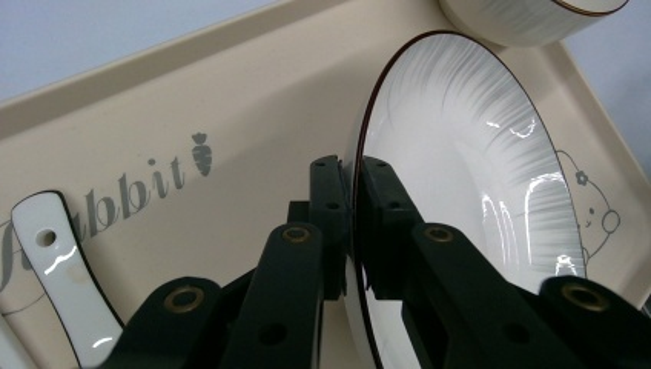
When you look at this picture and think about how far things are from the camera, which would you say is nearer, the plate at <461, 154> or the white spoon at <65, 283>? white spoon
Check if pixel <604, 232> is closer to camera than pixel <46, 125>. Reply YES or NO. NO
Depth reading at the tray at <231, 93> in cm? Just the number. 16.2
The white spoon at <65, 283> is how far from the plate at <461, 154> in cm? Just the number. 20.0
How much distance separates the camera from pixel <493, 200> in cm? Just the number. 20.3
